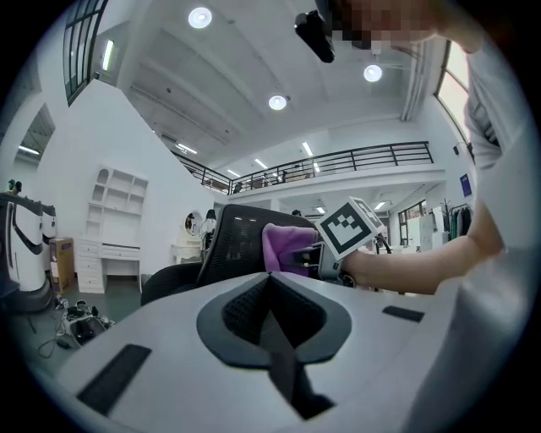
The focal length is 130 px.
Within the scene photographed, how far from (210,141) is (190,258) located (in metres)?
6.092

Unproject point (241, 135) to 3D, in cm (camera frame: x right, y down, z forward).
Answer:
(-139.2, -375.8, 569.2)

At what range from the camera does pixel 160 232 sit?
2022 millimetres

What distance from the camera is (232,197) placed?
213.33 inches

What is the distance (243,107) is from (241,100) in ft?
1.162

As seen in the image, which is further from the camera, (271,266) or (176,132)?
(176,132)

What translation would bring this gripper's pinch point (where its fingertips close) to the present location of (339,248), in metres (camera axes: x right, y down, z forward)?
(0.088, -0.003, 0.049)

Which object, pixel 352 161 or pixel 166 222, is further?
pixel 352 161

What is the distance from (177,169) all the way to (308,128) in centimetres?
449.7

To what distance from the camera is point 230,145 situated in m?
6.137

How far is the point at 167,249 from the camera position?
2.139 meters

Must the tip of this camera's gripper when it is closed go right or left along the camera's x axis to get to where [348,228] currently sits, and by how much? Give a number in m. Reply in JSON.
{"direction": "right", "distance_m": 0.100}

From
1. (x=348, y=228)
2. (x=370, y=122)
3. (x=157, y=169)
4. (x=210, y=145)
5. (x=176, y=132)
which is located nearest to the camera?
(x=348, y=228)

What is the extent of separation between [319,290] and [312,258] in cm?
14.4

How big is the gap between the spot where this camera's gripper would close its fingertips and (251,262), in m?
0.137

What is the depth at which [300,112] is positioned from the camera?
162.82 inches

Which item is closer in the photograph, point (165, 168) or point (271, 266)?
point (271, 266)

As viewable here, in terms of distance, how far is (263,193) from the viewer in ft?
15.067

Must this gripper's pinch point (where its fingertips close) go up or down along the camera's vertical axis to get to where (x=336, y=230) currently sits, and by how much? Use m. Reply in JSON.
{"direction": "up", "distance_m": 0.026}

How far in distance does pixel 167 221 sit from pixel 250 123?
204.19 inches

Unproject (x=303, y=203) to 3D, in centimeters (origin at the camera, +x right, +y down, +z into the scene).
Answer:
(137.4, -32.9, 498.5)

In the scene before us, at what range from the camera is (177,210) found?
2.392 metres

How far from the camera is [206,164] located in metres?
7.336

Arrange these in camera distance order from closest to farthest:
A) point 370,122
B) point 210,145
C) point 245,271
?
point 245,271
point 370,122
point 210,145

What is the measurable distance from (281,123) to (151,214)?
5330 millimetres

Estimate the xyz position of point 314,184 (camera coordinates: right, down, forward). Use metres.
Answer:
(1.339, -0.793, 3.601)

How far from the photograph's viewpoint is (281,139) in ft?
15.848
